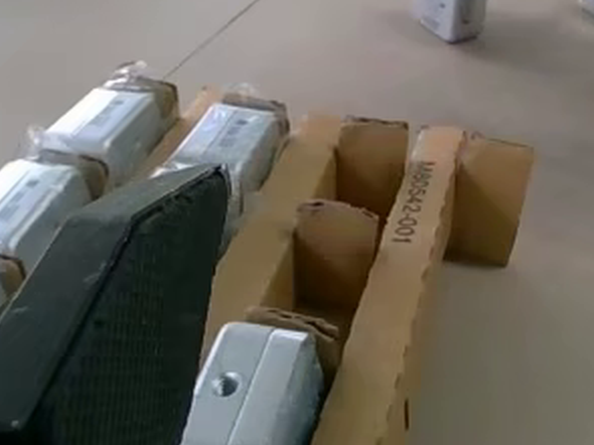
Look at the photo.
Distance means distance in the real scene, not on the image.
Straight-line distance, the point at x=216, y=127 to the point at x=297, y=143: 2.9 cm.
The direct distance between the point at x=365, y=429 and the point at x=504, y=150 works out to 10.8 cm.
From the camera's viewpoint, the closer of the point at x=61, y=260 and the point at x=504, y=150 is the point at x=61, y=260.
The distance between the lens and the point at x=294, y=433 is 18.7 cm.
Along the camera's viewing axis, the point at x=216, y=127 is 26.4 cm out.
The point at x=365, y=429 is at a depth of 19.3 cm.
